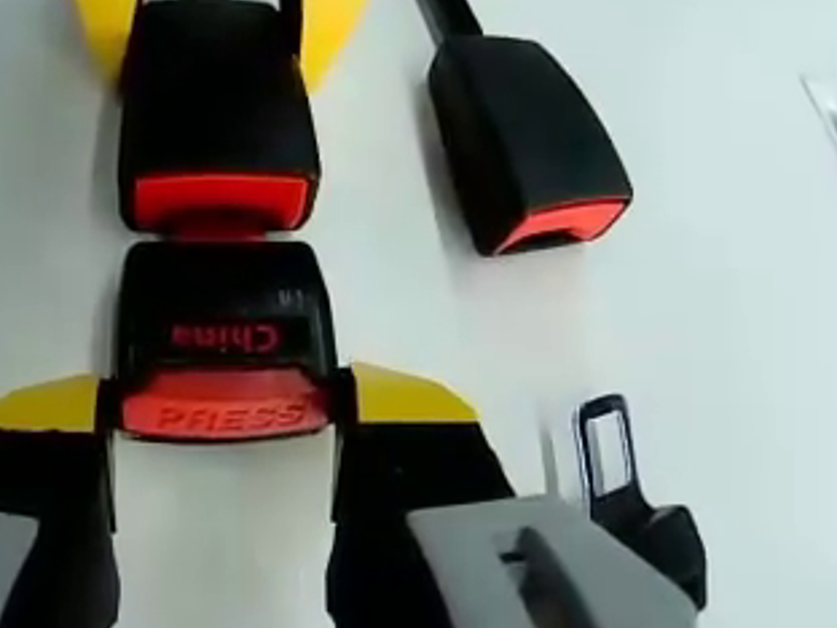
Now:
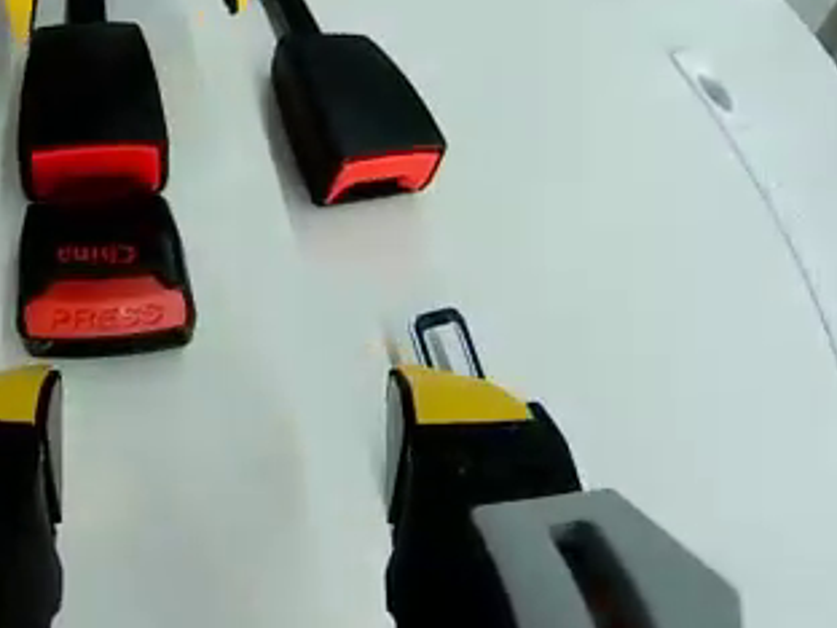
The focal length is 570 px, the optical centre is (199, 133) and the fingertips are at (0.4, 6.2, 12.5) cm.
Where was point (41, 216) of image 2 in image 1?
[148, 257]
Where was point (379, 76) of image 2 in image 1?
[558, 97]
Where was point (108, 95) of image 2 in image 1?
[236, 102]
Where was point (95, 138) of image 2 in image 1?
[220, 158]
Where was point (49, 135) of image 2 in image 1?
[159, 150]
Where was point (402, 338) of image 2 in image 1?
[561, 427]
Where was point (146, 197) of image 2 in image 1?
[286, 244]
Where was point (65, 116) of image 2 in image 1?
[180, 124]
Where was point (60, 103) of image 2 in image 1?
[173, 107]
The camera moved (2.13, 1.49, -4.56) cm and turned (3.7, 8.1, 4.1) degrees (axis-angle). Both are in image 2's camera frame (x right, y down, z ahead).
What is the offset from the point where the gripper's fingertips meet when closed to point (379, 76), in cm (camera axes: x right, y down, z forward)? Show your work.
In image 1: (558, 97)
Lens distortion: too large to triangulate
Depth ≈ 21.8 cm
Right of the camera ≈ 7.2 cm
Down from the camera ≈ -2.3 cm
Offset = (right, down, depth) - fingertips = (7.2, -2.3, 21.8) - (0.4, 6.2, 12.5) = (6.8, -8.5, 9.3) cm
Would closing now pinch that exact spot? no
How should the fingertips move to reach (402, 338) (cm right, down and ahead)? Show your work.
In image 1: (561, 427)
Lens distortion: too large to triangulate
Depth ≈ 17.9 cm
Right of the camera ≈ 7.0 cm
Down from the camera ≈ 7.1 cm
Offset = (right, down, depth) - fingertips = (7.0, 7.1, 17.9) - (0.4, 6.2, 12.5) = (6.6, 0.9, 5.4) cm
Would closing now pinch that exact spot? no
